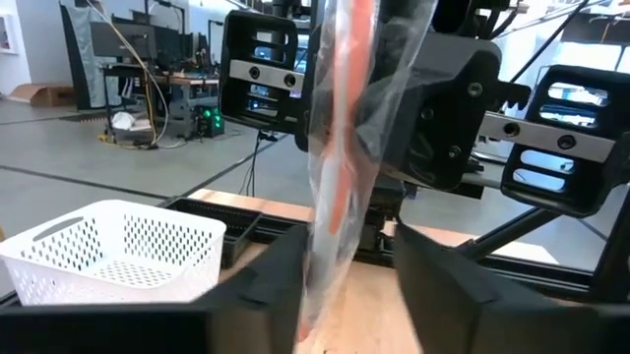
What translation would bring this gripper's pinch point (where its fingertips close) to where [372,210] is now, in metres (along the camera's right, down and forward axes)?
(0.075, 0.029, 0.388)

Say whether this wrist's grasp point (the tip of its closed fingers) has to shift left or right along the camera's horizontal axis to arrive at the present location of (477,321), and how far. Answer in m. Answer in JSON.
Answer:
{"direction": "right", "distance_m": 0.020}

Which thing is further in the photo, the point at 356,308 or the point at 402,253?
the point at 356,308

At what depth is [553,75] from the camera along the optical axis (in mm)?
129

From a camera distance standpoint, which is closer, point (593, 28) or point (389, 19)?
point (389, 19)

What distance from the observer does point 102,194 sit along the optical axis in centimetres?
255.1

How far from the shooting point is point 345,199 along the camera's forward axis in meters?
0.09

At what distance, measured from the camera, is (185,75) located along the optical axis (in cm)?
405.8

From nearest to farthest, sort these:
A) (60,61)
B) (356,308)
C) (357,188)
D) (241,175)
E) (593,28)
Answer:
(357,188)
(356,308)
(241,175)
(593,28)
(60,61)

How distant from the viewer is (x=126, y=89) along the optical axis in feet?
13.19

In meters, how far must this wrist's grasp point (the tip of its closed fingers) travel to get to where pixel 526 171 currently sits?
0.09

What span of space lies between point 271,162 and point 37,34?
420.7 centimetres

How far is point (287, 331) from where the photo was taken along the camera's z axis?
0.08 meters

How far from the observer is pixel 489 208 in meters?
2.96

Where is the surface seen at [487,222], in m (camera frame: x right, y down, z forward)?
(1.419, 0.358, 2.646)

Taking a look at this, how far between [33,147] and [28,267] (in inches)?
168.60

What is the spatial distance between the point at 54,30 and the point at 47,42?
0.676 ft

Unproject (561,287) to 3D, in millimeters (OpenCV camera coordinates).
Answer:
(362, 160, 468)

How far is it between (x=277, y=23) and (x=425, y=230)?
1.860 ft

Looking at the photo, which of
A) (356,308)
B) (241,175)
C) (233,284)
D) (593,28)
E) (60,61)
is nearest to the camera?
(233,284)

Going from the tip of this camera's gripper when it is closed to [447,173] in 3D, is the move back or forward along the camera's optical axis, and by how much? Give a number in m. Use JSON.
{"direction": "forward", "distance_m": 0.021}

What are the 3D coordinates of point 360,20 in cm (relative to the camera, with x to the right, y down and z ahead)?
(1.0, -3.8, 7.5)

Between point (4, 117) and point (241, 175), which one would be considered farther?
point (4, 117)

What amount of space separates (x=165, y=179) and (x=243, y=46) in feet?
10.31

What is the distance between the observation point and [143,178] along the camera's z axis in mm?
2953

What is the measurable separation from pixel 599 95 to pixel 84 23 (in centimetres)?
597.5

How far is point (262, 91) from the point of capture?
0.575 ft
